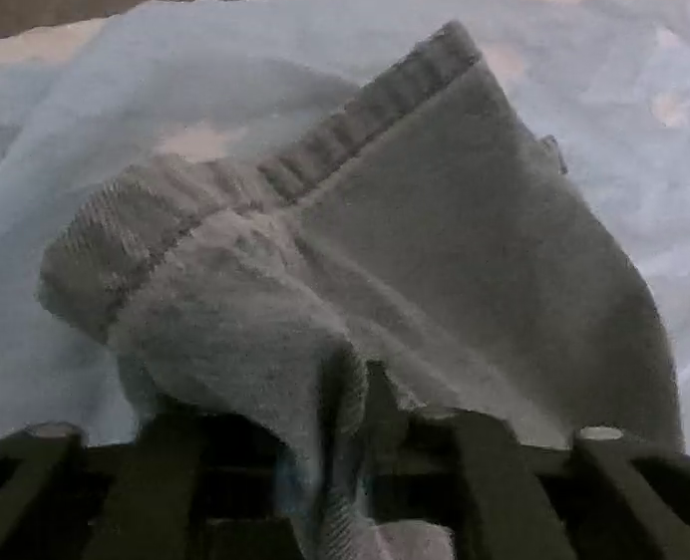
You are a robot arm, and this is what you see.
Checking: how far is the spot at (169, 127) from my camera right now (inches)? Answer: 8.2 inches.
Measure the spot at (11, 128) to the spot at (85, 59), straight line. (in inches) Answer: 1.2 inches.
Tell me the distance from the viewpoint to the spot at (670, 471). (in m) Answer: 0.088 meters.
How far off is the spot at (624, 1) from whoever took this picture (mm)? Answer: 397 millimeters.
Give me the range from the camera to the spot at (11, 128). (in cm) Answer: 18.5 centimeters.
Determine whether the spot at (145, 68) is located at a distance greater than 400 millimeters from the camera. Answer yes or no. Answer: No.
